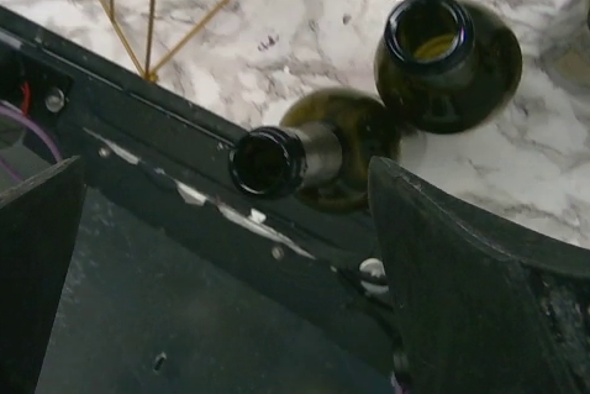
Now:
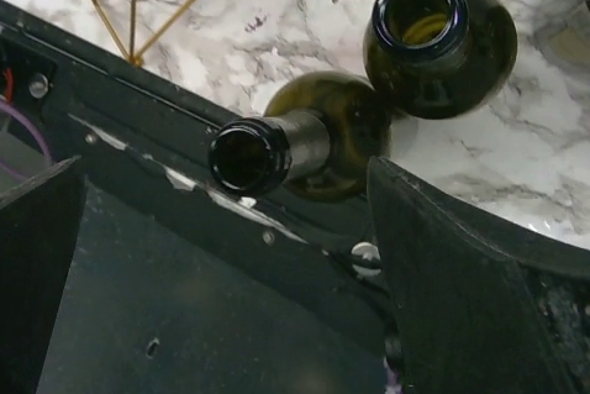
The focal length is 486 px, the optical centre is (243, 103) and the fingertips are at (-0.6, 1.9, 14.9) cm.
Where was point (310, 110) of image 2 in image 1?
[323, 123]
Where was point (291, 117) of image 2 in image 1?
[305, 129]
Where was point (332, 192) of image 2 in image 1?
[342, 203]
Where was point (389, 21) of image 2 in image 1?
[400, 36]
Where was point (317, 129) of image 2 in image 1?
[330, 141]
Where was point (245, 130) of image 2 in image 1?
[264, 137]
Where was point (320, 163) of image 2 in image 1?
[332, 174]
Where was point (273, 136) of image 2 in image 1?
[290, 144]
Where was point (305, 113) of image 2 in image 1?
[318, 125]
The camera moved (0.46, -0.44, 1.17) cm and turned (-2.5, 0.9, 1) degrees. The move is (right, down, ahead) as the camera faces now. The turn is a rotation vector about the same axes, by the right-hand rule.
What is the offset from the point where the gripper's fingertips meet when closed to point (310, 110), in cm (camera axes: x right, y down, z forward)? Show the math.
Match in image 1: (323, 123)
Lens distortion: small, but the parallax is too slight for a reliable depth
Depth by eye ≈ 23.9 cm
Right of the camera = (x - centre x) × depth / focal length = (310 - 243) × 23.9 / 486 = 3.3 cm
Down from the camera = (y - centre y) × depth / focal length = (110 - 103) × 23.9 / 486 = 0.3 cm
From the fingertips = (right, down, depth) - fingertips = (3.3, 0.3, 23.9) - (-0.6, 1.9, 14.9) = (3.9, -1.6, 9.0) cm
Would the fingertips close on that exact spot? no
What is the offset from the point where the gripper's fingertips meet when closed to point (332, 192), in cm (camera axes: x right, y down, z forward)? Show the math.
Match in image 1: (342, 203)
Lens distortion: small, but the parallax is too slight for a reliable depth
Depth by eye ≈ 25.4 cm
Right of the camera = (x - centre x) × depth / focal length = (332 - 243) × 25.4 / 486 = 4.7 cm
Down from the camera = (y - centre y) × depth / focal length = (192 - 103) × 25.4 / 486 = 4.7 cm
From the fingertips = (right, down, depth) - fingertips = (4.7, 4.7, 25.4) - (-0.6, 1.9, 14.9) = (5.3, 2.8, 10.5) cm
Would the fingertips close on that exact spot? no
